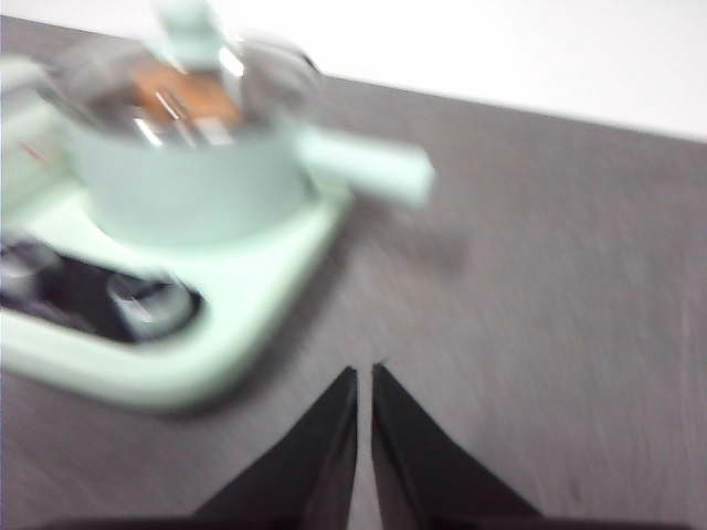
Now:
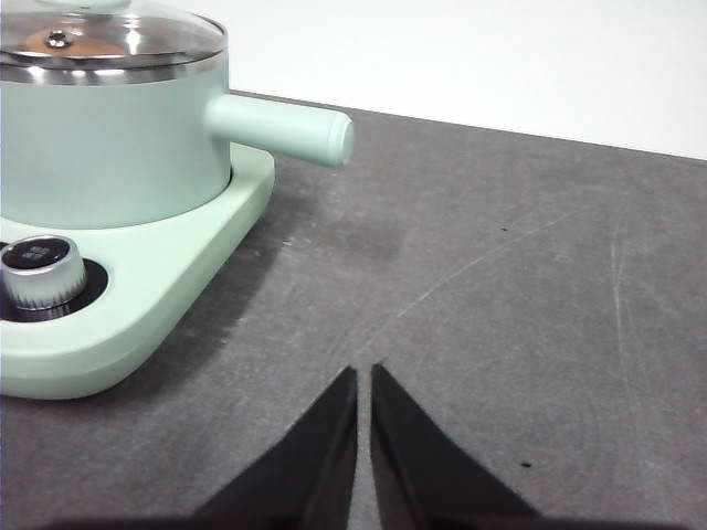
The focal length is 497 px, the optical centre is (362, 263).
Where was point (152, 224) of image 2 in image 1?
[243, 246]
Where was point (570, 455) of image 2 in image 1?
[615, 480]
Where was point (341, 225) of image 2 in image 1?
[412, 233]
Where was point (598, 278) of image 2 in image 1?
[670, 295]
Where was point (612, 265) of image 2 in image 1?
[688, 280]
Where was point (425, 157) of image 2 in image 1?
[501, 155]
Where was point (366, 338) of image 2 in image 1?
[428, 351]
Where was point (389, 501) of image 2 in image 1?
on the gripper
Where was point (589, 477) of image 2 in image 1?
[631, 503]
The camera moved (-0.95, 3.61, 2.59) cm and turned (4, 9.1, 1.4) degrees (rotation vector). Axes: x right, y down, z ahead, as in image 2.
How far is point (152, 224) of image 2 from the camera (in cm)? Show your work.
Match in image 1: (243, 246)
Lens distortion: small
Without the rotation = (243, 246) rotated by (-4, -9.1, -1.4) degrees = (155, 285)
Parallax in y = 285 - 224 = 61 px
Pixels from centre = 285 - 263 = 22 px
Depth = (focal length * move down - pixels from centre * move ahead) / parallax = (497 * 3.61 - 22 * 2.59) / 61 = (1794.17 - 56.98) / 61 = 1737.19 / 61 = 28.5 cm
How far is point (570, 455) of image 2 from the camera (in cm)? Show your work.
Match in image 1: (615, 480)
Lens distortion: small
Without the rotation = (615, 480) rotated by (-4, -9.1, -1.4) degrees = (534, 501)
Parallax in y = 501 - 455 = 46 px
Pixels from centre = 501 - 263 = 238 px
Depth = (focal length * move down - pixels from centre * move ahead) / parallax = (497 * 3.61 - 238 * 2.59) / 46 = (1794.17 - 616.42) / 46 = 1177.75 / 46 = 25.6 cm
